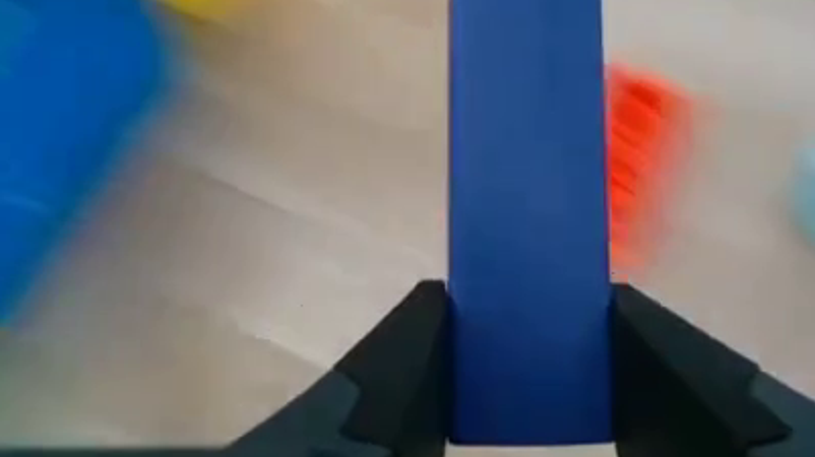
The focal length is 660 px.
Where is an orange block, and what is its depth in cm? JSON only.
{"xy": [649, 122], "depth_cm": 22.5}
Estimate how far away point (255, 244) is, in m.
0.25
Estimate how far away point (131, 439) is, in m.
0.22
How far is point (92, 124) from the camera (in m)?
0.26
